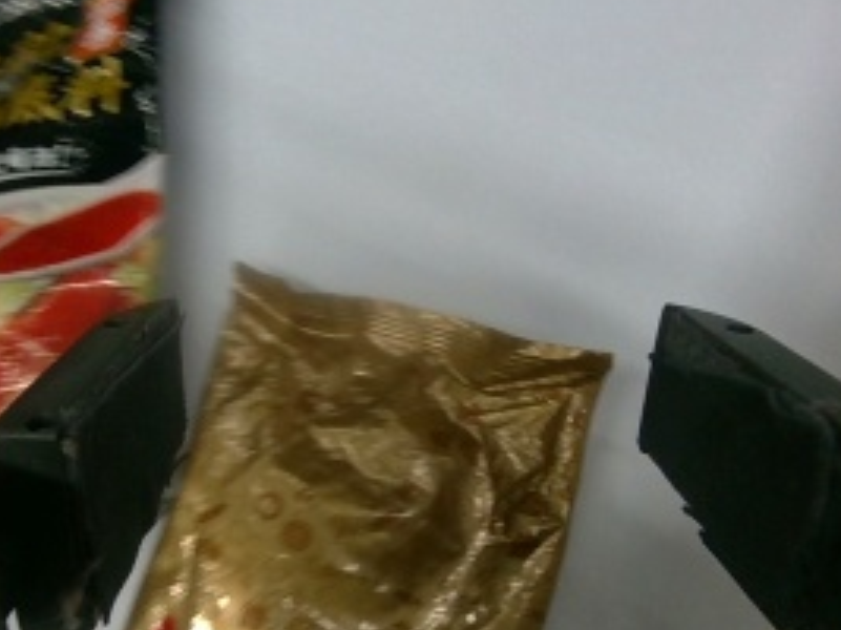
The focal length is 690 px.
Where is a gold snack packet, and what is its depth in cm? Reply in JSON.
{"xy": [373, 518], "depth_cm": 14.3}
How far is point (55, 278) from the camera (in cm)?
16.6
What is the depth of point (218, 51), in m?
0.223
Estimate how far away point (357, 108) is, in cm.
20.8
